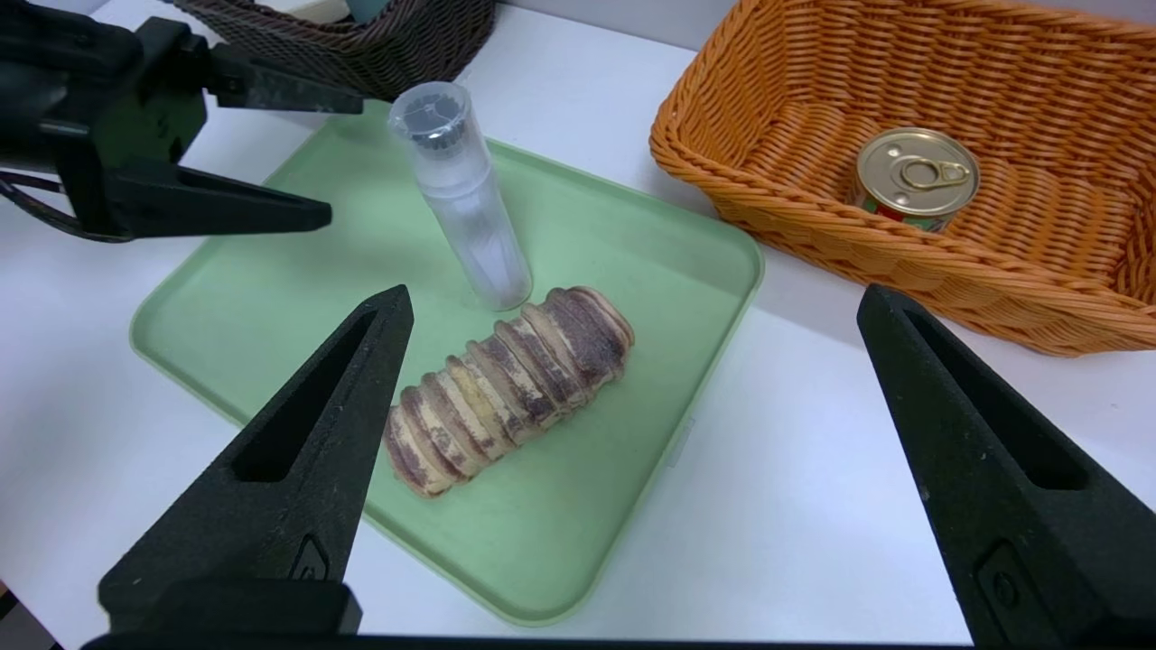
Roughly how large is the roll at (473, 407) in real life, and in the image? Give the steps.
Real span ~ 15.0 cm
Endpoints: (391, 461), (620, 313)
Span in the image = sqrt((620 - 391)**2 + (461 - 313)**2) = 273 px
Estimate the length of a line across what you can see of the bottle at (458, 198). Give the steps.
Real span ~ 3.6 cm
Endpoints: (432, 211), (497, 181)
Span in the image = sqrt((497 - 432)**2 + (211 - 181)**2) = 72 px
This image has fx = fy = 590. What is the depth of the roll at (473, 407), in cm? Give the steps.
Depth = focal length * real span / span in the image = 590 * 15.0 / 273 = 32.4 cm
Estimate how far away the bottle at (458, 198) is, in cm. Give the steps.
Depth = focal length * real span / span in the image = 590 * 3.6 / 72 = 29.5 cm
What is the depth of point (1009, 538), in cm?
7.3
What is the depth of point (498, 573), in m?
0.308
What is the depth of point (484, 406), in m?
0.313
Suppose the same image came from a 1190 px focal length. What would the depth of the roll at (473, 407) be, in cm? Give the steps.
Depth = focal length * real span / span in the image = 1190 * 15.0 / 273 = 65.4 cm
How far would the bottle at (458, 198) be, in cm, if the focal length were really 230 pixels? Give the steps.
Depth = focal length * real span / span in the image = 230 * 3.6 / 72 = 11.5 cm
